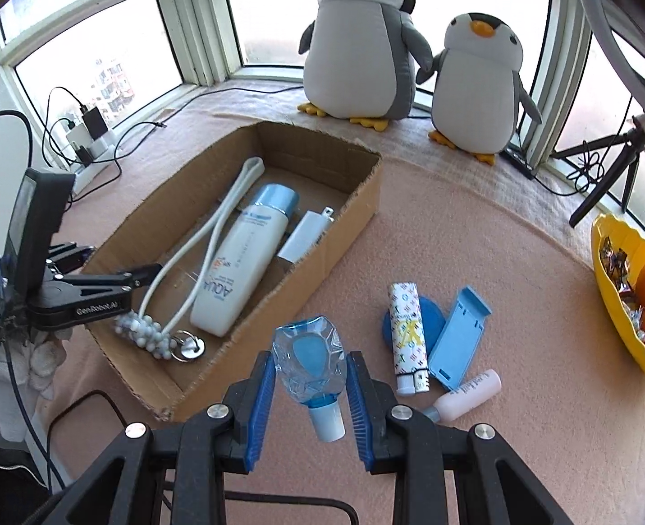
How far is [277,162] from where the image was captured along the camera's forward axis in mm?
313

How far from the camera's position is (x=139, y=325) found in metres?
0.161

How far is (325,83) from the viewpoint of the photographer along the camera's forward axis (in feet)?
1.159

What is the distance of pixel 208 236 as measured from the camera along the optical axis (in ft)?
0.862

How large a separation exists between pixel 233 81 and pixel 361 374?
71.3 cm

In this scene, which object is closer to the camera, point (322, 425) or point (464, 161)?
point (322, 425)

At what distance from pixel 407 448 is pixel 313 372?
0.054 meters

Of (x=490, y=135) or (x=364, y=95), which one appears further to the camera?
(x=364, y=95)

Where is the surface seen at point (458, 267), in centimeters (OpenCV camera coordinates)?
(12.5, 0.3, 23.5)

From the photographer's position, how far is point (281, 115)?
1.361 ft

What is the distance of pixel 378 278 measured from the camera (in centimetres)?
23.3

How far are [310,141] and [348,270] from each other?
136 mm

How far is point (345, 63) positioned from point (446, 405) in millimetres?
408

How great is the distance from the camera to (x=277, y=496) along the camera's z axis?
140 millimetres

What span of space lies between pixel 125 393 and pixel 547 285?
421 millimetres

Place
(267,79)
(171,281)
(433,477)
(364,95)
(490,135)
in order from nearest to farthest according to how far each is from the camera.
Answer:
(433,477)
(171,281)
(490,135)
(364,95)
(267,79)

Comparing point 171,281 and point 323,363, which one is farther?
point 171,281

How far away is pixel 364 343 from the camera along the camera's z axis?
7.99 inches

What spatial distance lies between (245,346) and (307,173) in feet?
0.681

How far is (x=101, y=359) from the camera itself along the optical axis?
196 mm

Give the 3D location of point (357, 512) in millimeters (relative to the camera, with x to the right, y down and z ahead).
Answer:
(27, 168, 132)

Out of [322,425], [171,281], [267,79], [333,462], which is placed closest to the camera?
[322,425]

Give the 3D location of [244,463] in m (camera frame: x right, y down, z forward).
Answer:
(-0.021, 0.054, 0.059)
